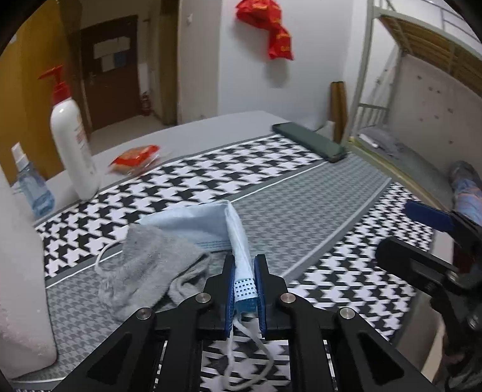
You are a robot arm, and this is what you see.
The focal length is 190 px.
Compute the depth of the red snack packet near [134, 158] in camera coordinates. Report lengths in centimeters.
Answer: Approximately 25.9 cm.
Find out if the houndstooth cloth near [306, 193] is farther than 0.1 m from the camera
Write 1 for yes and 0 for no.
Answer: 1
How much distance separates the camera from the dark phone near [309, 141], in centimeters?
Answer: Approximately 35.3 cm.
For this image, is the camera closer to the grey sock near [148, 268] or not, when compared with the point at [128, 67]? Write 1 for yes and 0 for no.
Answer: 1
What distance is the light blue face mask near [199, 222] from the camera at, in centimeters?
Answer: Approximately 15.0 cm.
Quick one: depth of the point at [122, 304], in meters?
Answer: Approximately 0.110 m.
